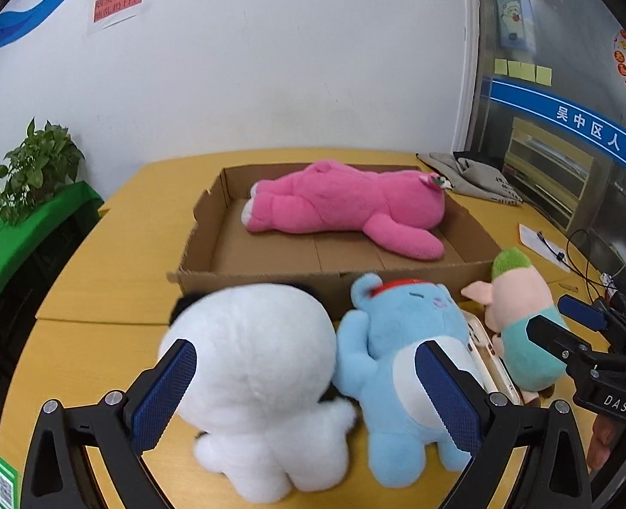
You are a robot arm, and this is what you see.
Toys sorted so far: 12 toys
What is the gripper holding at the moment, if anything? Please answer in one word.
Nothing
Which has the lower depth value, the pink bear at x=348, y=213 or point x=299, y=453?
point x=299, y=453
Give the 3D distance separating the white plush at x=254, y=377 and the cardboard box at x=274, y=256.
27.3cm
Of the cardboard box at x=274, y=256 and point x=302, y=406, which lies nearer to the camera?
point x=302, y=406
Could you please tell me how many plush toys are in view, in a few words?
Four plush toys
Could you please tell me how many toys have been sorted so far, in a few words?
12 toys
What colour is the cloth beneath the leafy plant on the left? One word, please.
Green
